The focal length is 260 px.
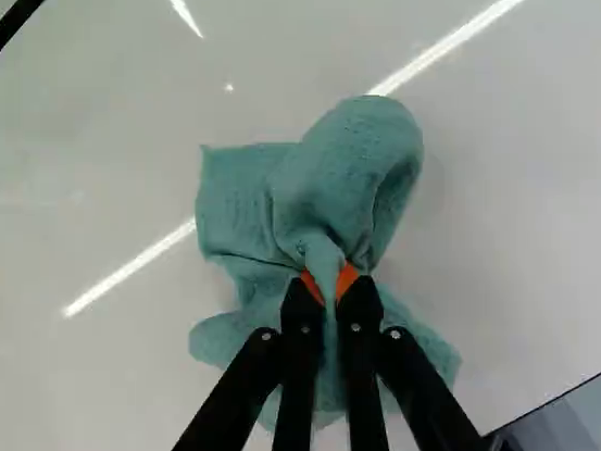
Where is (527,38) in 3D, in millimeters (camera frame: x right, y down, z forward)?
(167, -138, 169)

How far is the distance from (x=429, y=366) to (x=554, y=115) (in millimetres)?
198

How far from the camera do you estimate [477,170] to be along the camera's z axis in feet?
0.589

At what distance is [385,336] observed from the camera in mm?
119

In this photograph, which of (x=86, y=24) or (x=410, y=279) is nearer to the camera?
(x=410, y=279)

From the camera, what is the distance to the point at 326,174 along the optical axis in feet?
0.456

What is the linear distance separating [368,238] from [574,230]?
15.2 centimetres

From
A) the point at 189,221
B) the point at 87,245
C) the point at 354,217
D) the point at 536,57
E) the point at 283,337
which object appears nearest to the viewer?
the point at 283,337

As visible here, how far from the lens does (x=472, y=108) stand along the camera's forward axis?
0.181 meters

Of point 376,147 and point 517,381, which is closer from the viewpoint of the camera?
point 376,147

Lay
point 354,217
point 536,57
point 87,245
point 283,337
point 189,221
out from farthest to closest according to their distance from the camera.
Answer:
point 87,245 → point 189,221 → point 536,57 → point 354,217 → point 283,337

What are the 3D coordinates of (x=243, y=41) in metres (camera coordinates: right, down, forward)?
(-0.050, -0.165, 0.236)

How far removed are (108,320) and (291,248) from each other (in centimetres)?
23.7

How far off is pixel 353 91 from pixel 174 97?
0.558 feet

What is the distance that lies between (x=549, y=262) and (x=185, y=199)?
30.1cm

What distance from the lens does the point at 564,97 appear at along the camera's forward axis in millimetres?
162

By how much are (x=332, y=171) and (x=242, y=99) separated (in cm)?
14.6

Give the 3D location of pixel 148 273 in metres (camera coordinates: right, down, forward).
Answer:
(-0.144, 0.046, 0.264)

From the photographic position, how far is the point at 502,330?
174 millimetres

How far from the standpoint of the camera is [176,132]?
0.256 metres

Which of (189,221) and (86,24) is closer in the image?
(189,221)

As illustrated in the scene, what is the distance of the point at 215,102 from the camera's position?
0.244 metres

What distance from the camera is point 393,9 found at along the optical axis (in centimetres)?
19.8
